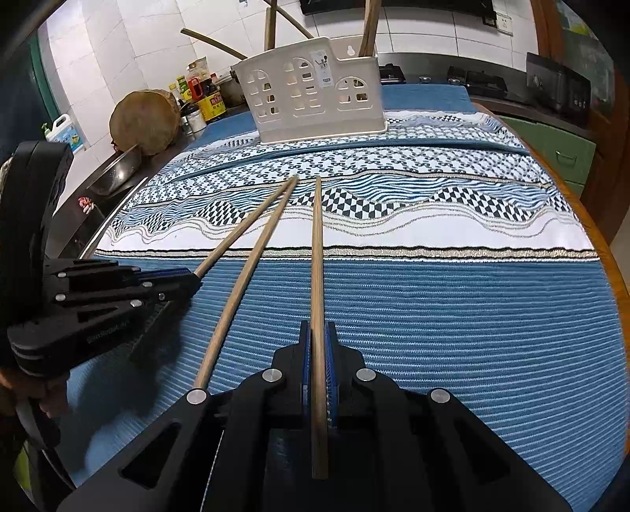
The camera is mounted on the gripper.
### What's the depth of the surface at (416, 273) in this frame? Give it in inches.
5.6 in

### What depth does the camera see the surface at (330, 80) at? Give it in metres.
0.231 m

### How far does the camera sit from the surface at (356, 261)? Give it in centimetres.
15.8 cm

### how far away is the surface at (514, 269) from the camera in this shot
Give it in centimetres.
12.1 cm

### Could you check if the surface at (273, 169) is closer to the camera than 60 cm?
yes

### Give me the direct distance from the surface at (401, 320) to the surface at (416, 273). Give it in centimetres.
3.4 cm

